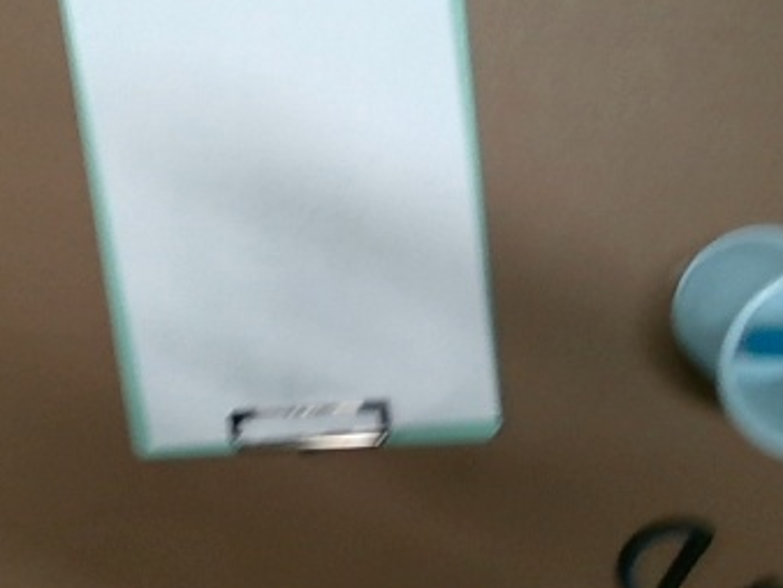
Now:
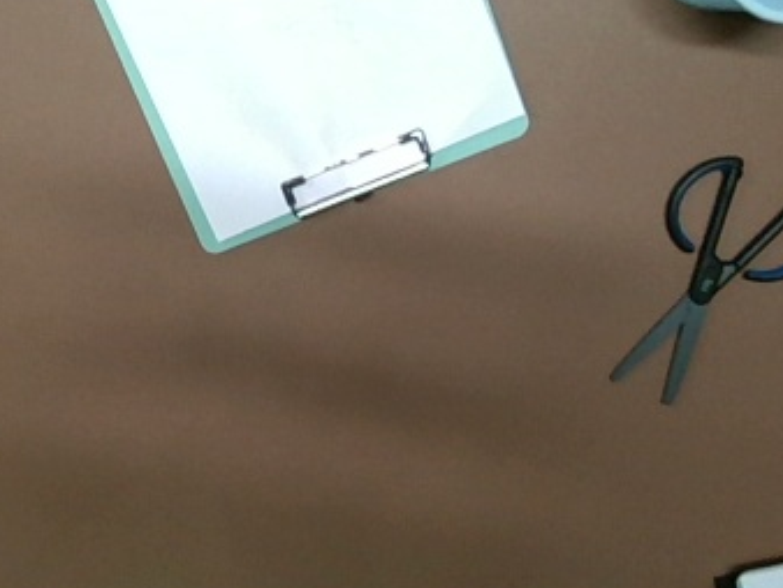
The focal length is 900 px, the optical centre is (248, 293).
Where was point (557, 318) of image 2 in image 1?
out of view
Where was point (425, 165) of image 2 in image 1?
[381, 438]
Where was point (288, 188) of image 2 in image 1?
[236, 419]
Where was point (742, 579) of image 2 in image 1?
out of view
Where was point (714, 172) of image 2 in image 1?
[681, 534]
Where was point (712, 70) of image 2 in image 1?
[704, 432]
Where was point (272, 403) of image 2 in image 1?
out of view
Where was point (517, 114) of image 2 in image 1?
[489, 415]
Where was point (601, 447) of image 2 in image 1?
out of view
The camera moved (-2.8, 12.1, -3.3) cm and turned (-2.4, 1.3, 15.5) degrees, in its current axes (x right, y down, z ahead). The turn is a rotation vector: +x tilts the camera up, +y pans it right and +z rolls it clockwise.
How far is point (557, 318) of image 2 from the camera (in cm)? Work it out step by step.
Same point in image 1: out of view, so can't triangulate
Depth by eye ~ 58.5 cm
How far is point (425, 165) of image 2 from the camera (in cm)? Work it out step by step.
Same point in image 1: (381, 438)
Lens distortion: small
Corrected for the turn = (381, 438) rotated by (2.4, -1.3, -15.5) degrees = (388, 362)
Disparity in y = 362 - 165 = 197 px
Pixels from centre = 362 - 293 = 69 px
Depth = (focal length * move down - pixels from centre * move ahead) / disparity = (900 * 12.1 - 69 * (-3.3)) / 197 = (10890 - (-227.7)) / 197 = 11117.7 / 197 = 56.4 cm
